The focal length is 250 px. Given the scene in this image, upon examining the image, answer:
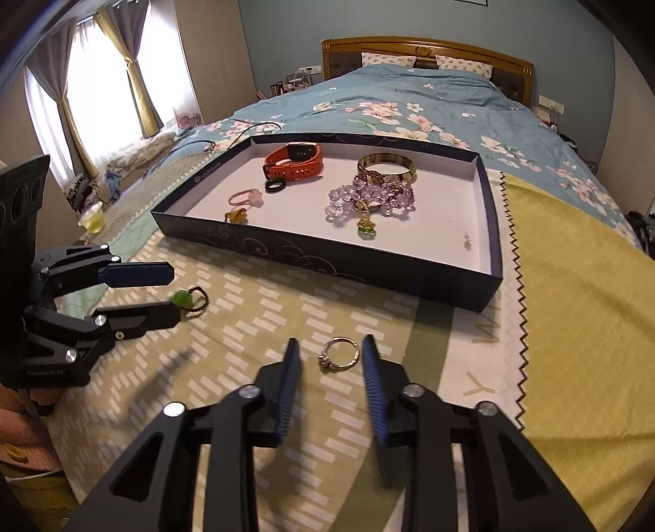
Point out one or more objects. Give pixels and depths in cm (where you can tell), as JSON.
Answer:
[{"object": "thin metal ring", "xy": [340, 354]}, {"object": "green-stone ring", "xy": [188, 301]}, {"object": "cup", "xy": [93, 219]}, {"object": "watch", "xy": [295, 162]}, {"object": "yellow sheet", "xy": [581, 327]}, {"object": "tray", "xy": [487, 229], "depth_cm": 15.4}]

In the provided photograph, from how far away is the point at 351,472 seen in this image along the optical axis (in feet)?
0.29

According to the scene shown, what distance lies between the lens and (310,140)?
0.28 metres

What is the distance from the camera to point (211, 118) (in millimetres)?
1908

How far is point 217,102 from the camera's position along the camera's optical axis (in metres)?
1.87

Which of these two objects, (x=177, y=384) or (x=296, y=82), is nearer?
(x=177, y=384)

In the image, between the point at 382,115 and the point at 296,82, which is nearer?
the point at 382,115

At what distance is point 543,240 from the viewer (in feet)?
0.53

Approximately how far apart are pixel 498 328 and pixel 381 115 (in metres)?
0.64

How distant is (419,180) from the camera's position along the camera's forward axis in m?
0.23

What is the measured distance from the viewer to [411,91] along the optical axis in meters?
0.91

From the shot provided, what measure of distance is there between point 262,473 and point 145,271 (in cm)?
14.9

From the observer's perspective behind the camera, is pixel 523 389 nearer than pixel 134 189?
Yes

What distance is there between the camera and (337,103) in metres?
0.68

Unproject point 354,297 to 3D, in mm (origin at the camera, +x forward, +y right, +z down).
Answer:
(151, 15, 9)

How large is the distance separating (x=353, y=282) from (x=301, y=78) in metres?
2.70

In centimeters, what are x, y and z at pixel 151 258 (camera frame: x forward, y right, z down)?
(20.7, -17.9, -2.6)

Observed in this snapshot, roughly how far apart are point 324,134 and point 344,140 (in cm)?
2.6
